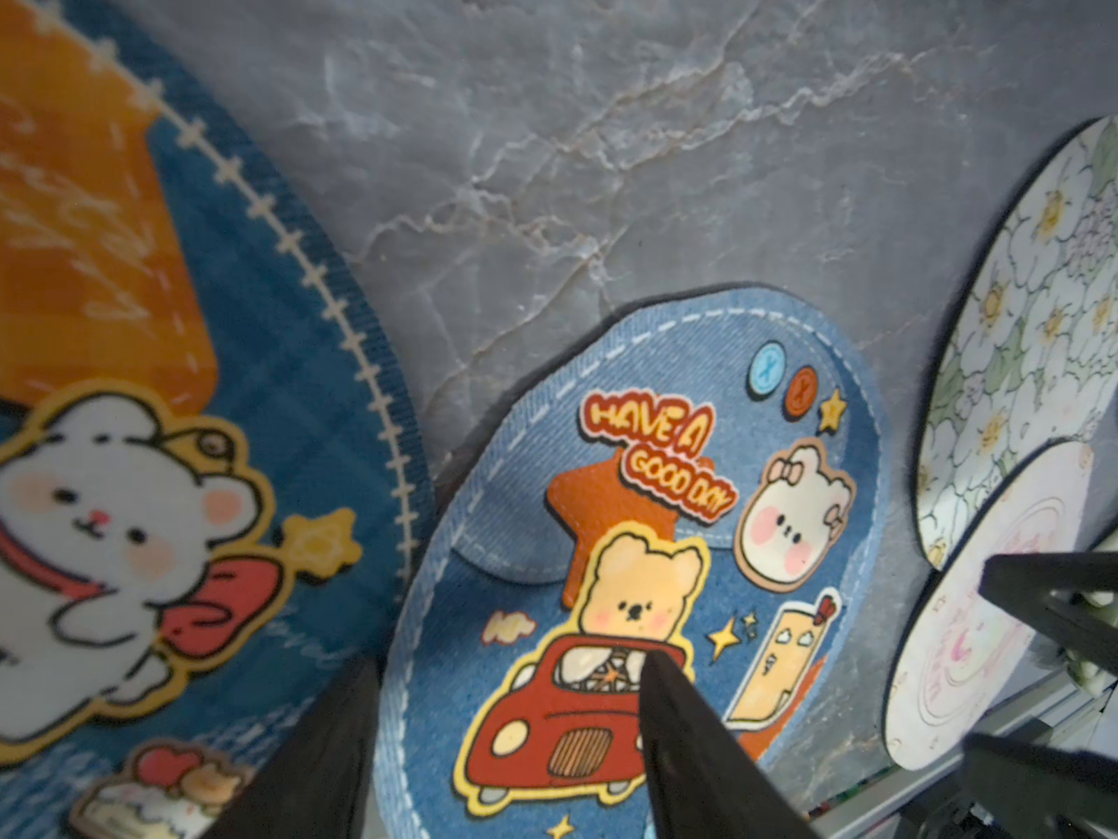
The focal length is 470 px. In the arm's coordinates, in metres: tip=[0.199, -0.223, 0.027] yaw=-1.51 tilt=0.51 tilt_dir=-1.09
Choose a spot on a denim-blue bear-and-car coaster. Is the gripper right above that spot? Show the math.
Denim-blue bear-and-car coaster: pixel (656, 551)
Where the gripper would land: (472, 642)
Offset right in the picture ≈ 0.051 m
Offset up in the picture ≈ 0.010 m
Picture right, in the arm's axes = (cos(yaw), sin(yaw)) = (cos(-1.51), sin(-1.51)) = (0.061, -0.998)
Picture up, in the arm's axes = (-sin(yaw), cos(yaw)) = (0.998, 0.061)
Move = offset right · picture right + offset up · picture up = 0.051 · (0.061, -0.998) + 0.010 · (0.998, 0.061) = (0.013, -0.050) m
Goal = tip + move = (0.199, -0.223) + (0.013, -0.050) = (0.212, -0.273) m
Distance to move = √(0.013² + (-0.050)²) = 0.052 m
Lined up (within 0.02 m)? 0.052 ≥ 0.02, so no
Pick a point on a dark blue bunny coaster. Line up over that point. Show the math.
Dark blue bunny coaster: pixel (61, 508)
Where the gripper would land: (472, 642)
Offset right in the picture ≈ -0.063 m
Offset up in the picture ≈ 0.044 m
Picture right, in the arm's axes = (cos(yaw), sin(yaw)) = (cos(-1.51), sin(-1.51)) = (0.061, -0.998)
Picture up, in the arm's axes = (-sin(yaw), cos(yaw)) = (0.998, 0.061)
Move = offset right · picture right + offset up · picture up = -0.063 · (0.061, -0.998) + 0.044 · (0.998, 0.061) = (0.040, 0.066) m
Goal = tip + move = (0.199, -0.223) + (0.040, 0.066) = (0.239, -0.157) m
Distance to move = √(0.040² + 0.066²) = 0.077 m
Already lined up (within 0.02 m)? 0.077 ≥ 0.02, so no
